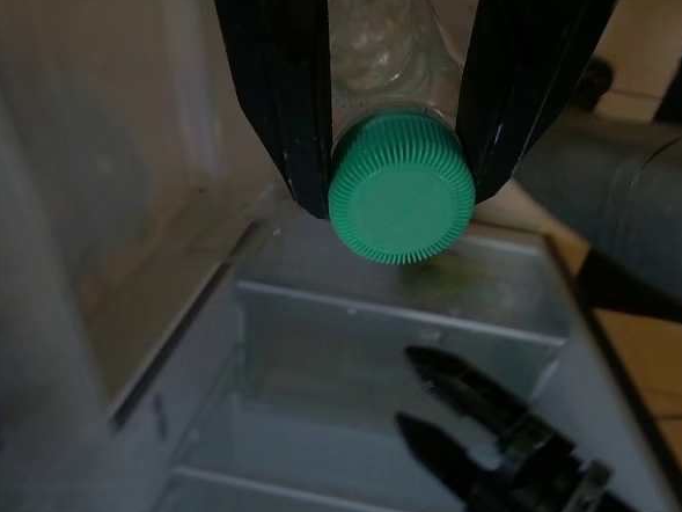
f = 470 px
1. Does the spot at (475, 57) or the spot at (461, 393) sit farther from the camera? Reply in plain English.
The more distant is the spot at (461, 393).
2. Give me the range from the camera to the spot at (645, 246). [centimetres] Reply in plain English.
The depth is 25.4 cm.
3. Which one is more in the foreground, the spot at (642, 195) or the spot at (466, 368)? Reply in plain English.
The spot at (642, 195) is closer to the camera.
